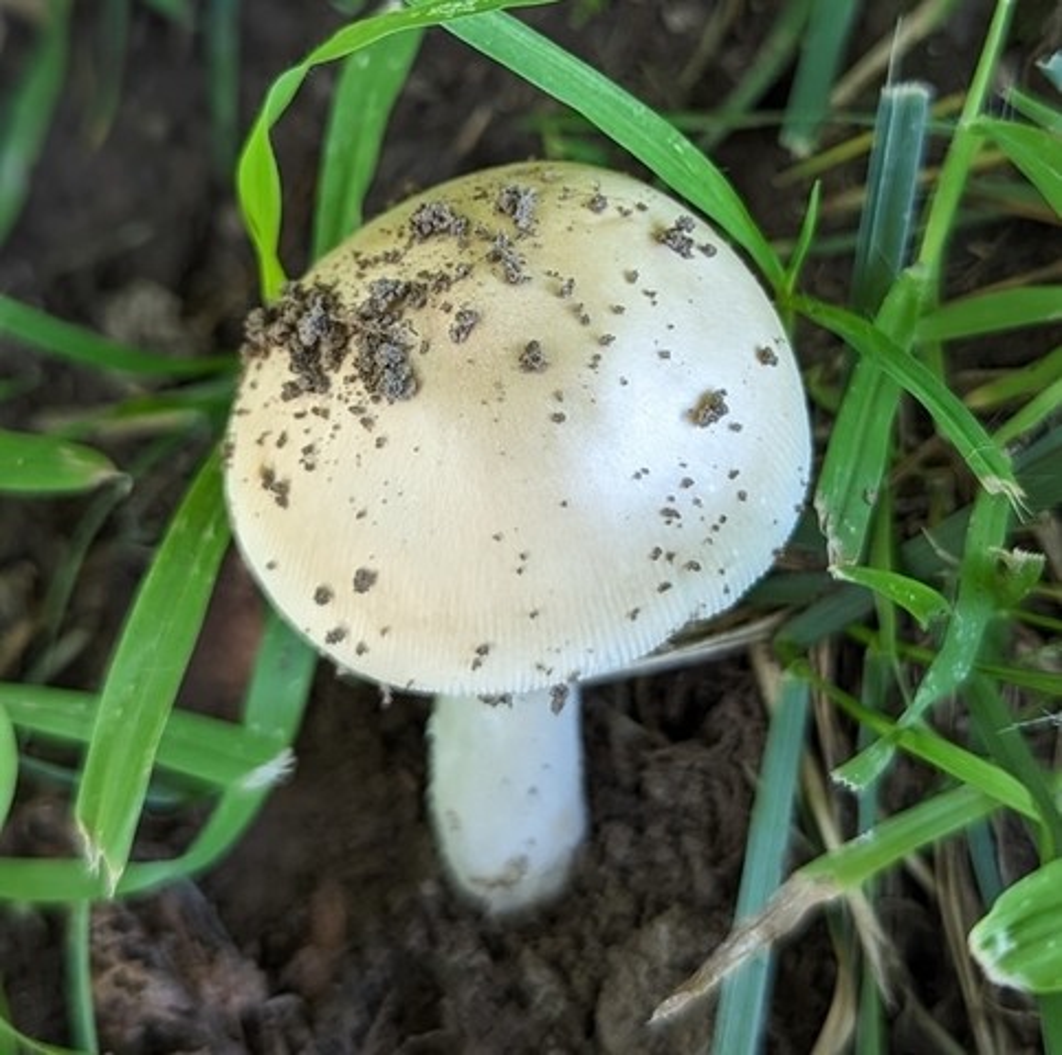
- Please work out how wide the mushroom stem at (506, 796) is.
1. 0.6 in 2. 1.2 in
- 1
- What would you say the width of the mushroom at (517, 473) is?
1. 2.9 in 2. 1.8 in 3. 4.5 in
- 2
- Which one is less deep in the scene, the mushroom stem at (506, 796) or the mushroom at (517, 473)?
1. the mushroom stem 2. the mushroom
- 2
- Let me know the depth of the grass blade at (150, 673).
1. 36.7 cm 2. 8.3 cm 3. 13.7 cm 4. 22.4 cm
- 4
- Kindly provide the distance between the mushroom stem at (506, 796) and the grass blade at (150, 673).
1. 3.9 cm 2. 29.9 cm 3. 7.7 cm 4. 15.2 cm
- 1
